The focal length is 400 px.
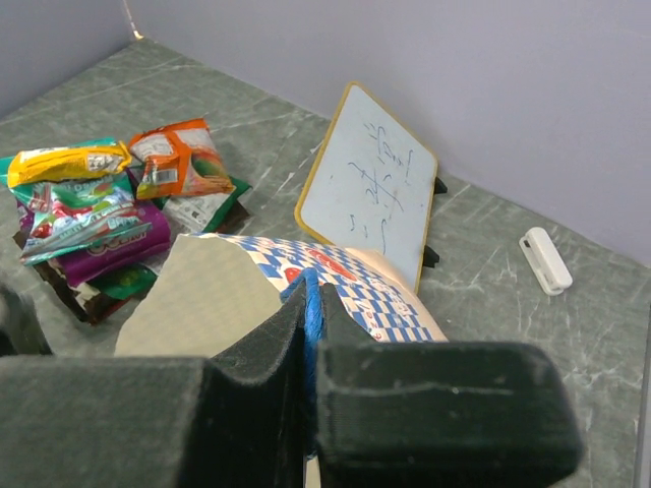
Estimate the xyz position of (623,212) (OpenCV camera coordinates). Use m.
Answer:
(0.452, -0.044, 0.616)

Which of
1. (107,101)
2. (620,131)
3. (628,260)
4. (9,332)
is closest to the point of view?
(9,332)

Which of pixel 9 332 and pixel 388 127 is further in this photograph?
pixel 388 127

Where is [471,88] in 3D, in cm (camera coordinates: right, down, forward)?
(21.1, -23.2, 60.6)

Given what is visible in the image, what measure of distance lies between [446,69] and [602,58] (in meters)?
0.202

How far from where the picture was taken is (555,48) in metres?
0.508

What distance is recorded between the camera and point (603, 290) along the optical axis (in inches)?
24.34

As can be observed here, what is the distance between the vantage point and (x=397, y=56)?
2.066 ft

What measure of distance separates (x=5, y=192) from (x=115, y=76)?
32.2 centimetres

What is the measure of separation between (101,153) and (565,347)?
667mm

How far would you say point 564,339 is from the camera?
0.566m

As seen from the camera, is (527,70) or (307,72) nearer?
(527,70)

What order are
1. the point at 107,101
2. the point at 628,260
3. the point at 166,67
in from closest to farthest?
the point at 628,260
the point at 107,101
the point at 166,67

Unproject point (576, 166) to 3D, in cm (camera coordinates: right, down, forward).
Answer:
(37.1, -11.4, 60.4)

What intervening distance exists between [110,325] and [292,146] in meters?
0.416

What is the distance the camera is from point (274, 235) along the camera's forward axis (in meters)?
0.618

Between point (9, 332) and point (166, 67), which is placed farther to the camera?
point (166, 67)

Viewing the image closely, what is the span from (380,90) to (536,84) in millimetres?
247

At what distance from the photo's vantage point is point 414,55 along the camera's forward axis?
2.013 feet

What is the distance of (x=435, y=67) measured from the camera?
61.1 cm

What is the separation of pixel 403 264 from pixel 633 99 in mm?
359

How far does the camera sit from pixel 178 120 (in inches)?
29.25

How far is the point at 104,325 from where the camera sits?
516 millimetres
